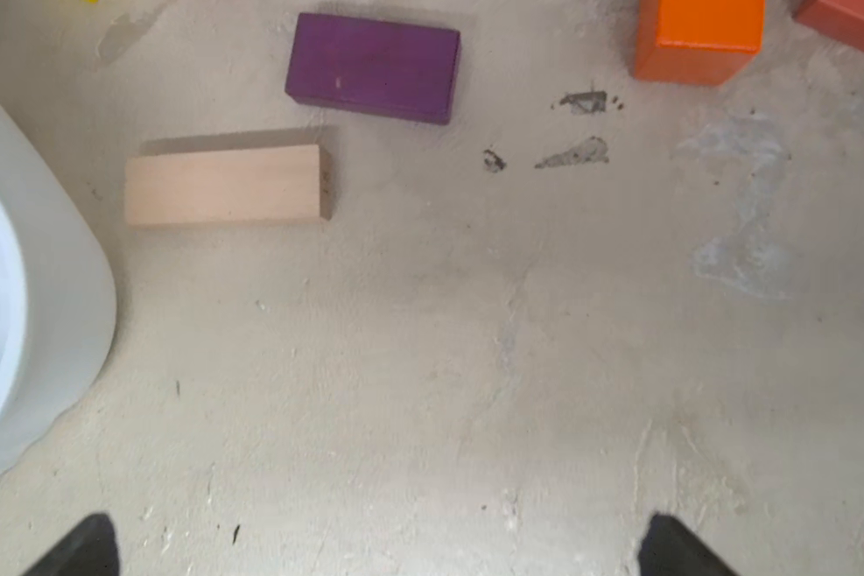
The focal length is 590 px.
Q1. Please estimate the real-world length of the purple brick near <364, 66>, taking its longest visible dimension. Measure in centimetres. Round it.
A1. 6 centimetres

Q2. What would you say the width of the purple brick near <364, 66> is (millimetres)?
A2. 31 millimetres

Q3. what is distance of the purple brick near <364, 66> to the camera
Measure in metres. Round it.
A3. 0.21 metres

